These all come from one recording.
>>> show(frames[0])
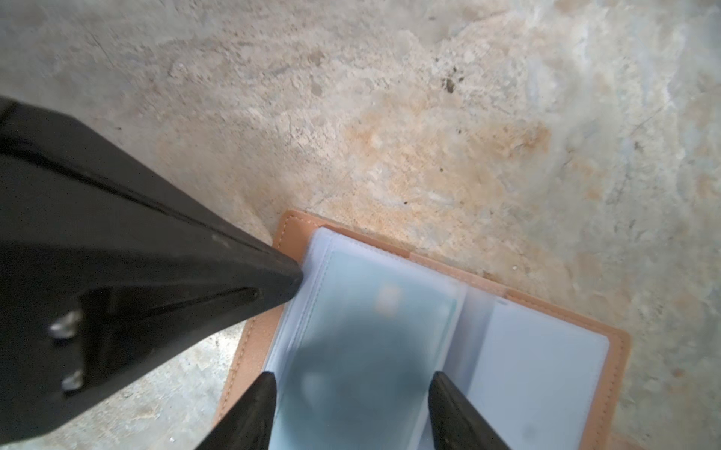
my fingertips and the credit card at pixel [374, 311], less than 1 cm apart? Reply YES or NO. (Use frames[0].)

NO

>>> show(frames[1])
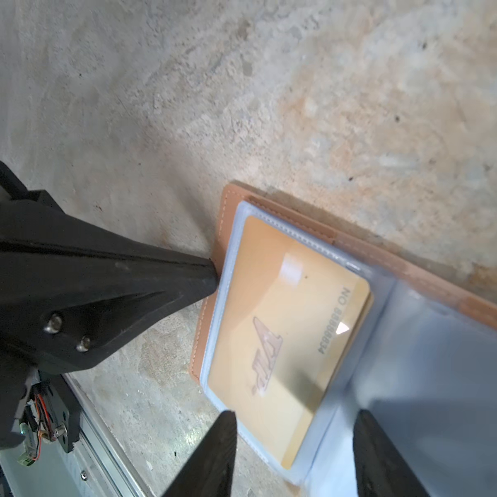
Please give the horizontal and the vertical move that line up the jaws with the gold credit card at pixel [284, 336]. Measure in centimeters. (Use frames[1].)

Move the gripper 0.1 cm to the left and 1.8 cm up.

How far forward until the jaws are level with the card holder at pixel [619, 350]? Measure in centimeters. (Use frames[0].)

1.5 cm ahead.

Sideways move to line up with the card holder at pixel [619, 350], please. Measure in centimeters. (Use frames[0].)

It's 12.0 cm to the right.

